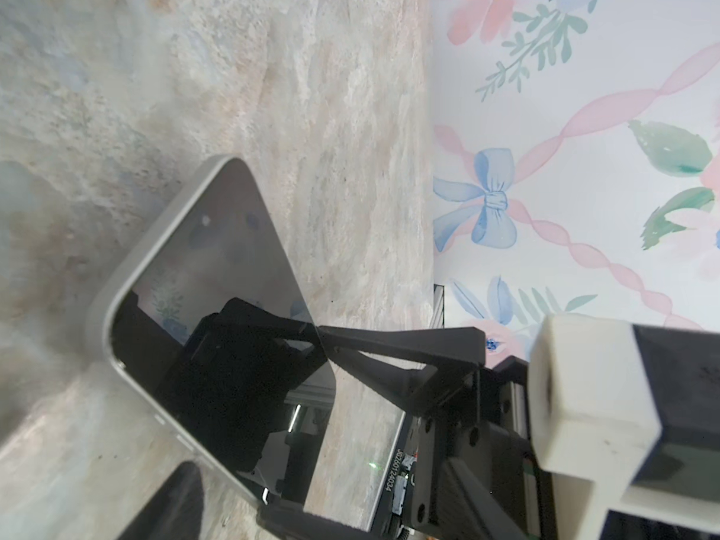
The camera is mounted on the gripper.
> Can you see whether the spot at pixel (x=575, y=52) or the spot at pixel (x=352, y=28) is farther from the camera?
the spot at pixel (x=575, y=52)
> Is the spot at pixel (x=580, y=84) out past 10 inches from the camera?
yes
> What distance separates the spot at pixel (x=352, y=28) from the spot at pixel (x=575, y=52)?
13.5 inches
